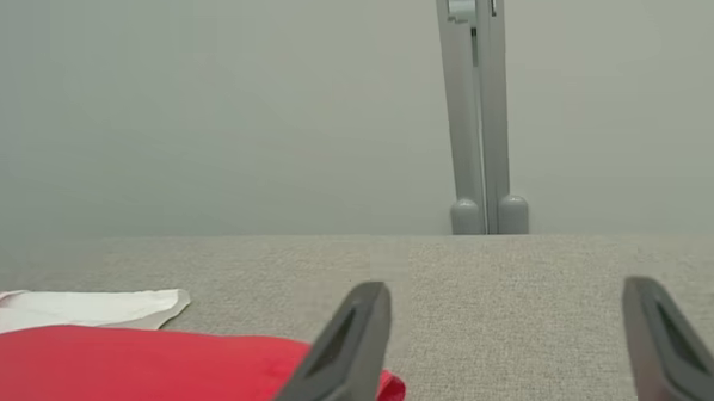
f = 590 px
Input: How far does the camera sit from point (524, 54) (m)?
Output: About 0.618 m from the camera.
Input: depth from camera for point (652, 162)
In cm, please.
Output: That's 62.2 cm.
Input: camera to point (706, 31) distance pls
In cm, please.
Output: Its depth is about 55.2 cm.
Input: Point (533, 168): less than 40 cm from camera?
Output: nope
